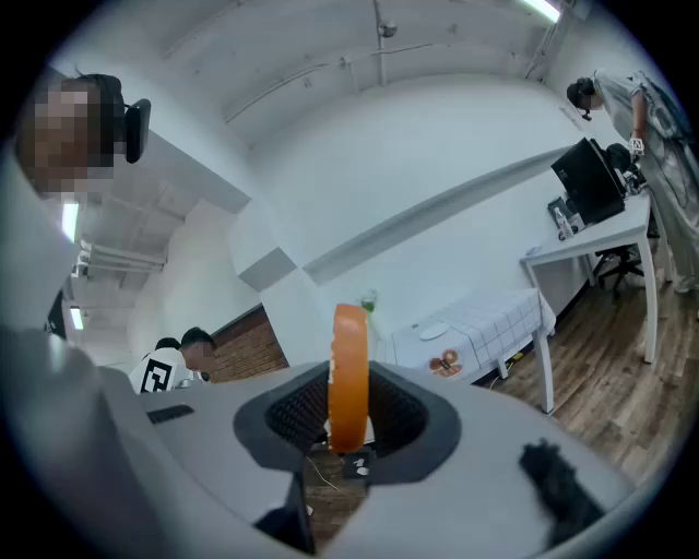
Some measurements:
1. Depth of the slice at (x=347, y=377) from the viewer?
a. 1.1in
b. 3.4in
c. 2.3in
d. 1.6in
b
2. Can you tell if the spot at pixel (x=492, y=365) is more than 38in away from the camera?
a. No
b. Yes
a
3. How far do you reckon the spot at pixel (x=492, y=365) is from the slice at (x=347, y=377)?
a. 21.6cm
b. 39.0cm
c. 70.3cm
c
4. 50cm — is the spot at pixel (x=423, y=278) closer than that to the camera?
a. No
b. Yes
a
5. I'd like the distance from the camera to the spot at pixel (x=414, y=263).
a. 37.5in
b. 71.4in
a
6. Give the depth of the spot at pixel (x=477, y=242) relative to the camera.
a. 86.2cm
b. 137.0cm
a
